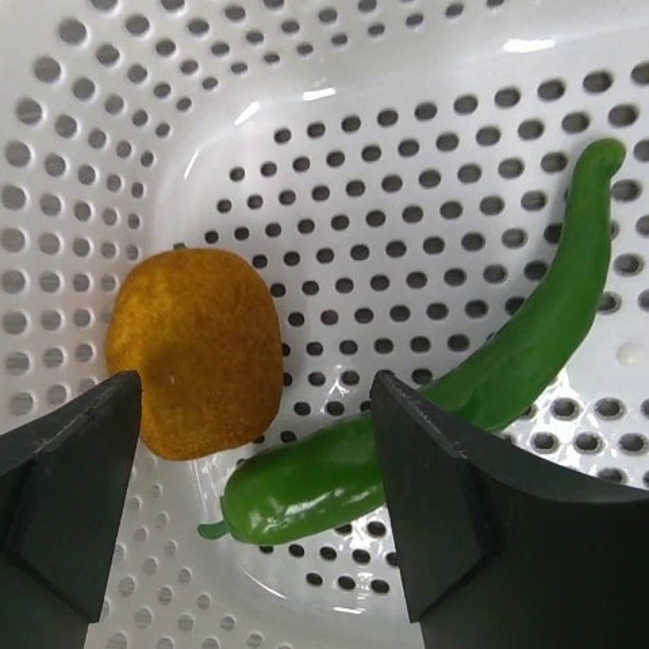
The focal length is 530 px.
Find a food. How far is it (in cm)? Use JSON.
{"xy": [196, 323], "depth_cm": 15.5}
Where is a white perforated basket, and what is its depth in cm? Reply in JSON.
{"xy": [379, 149], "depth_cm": 17.6}
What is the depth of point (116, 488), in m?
0.13
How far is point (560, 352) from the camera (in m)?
0.15
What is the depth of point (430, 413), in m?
0.11
